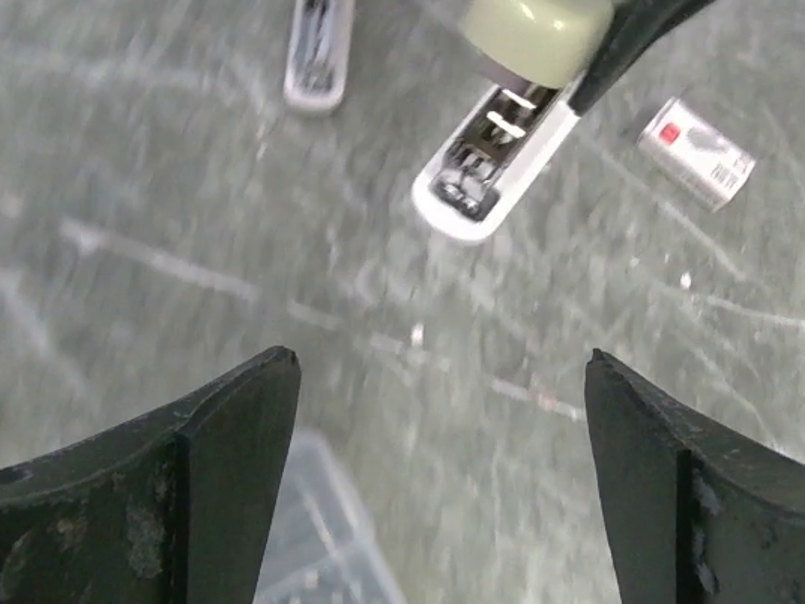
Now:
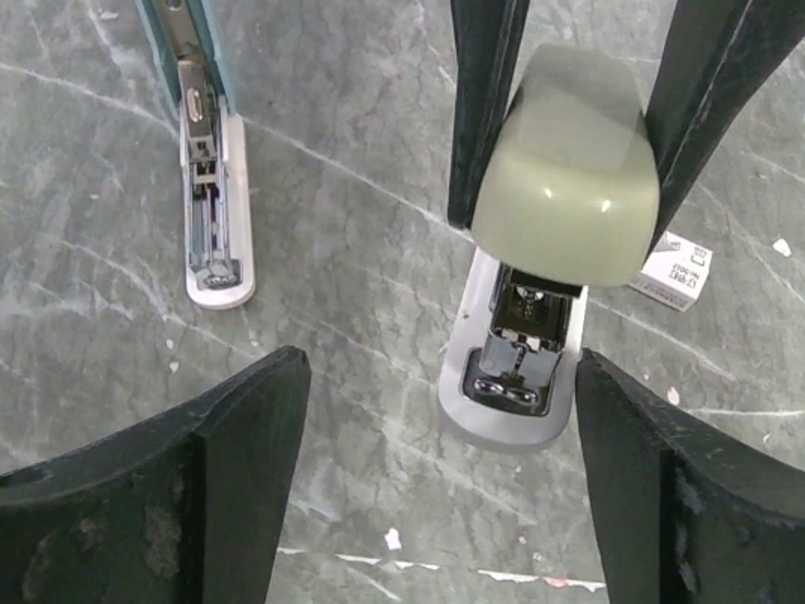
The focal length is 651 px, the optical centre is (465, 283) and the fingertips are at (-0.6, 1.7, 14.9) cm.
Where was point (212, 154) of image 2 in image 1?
out of view
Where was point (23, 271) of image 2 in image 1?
[144, 42]
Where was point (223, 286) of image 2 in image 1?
[316, 89]
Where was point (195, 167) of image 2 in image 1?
out of view
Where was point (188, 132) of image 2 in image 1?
out of view
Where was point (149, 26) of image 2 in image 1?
out of view
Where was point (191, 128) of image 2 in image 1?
out of view
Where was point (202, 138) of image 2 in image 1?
out of view
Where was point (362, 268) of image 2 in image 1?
[438, 106]
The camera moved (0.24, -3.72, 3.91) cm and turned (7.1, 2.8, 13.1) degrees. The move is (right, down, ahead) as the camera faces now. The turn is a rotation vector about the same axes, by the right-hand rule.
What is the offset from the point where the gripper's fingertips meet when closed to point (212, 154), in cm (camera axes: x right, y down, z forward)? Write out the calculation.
In image 1: out of view, so can't triangulate
Depth by eye: about 29.5 cm
Right of the camera = (x - centre x) * depth / focal length = (212 - 465) * 29.5 / 651 = -11.5 cm
Down from the camera = (y - centre y) * depth / focal length = (154 - 283) * 29.5 / 651 = -5.8 cm
From the fingertips = (right, down, depth) - fingertips = (-11.5, -5.8, 29.5) - (-0.6, 1.7, 14.9) = (-10.9, -7.5, 14.6) cm
Between the fingers? no
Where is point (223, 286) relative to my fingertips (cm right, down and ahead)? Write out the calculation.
In image 1: (316, 89)
Lens distortion: small
Without the rotation = (316, 89) rotated by (-7.1, -2.8, -13.1) degrees = (256, 213)
Disparity in y = 213 - 286 = -73 px
Pixels from centre = 213 - 283 = -70 px
Depth = (focal length * move down - pixels from centre * move ahead) / disparity = (651 * (-3.72) - (-70) * 3.91) / (-73) = (-2421.72 - (-273.7)) / (-73) = -2148.02 / (-73) = 29.4 cm
Right of the camera = (x - centre x) * depth / focal length = (223 - 465) * 29.4 / 651 = -10.9 cm
Down from the camera = (y - centre y) * depth / focal length = (286 - 283) * 29.4 / 651 = 0.1 cm
From the fingertips = (right, down, depth) - fingertips = (-10.9, 0.1, 29.4) - (-0.6, 1.7, 14.9) = (-10.3, -1.6, 14.5) cm
Between the fingers? no
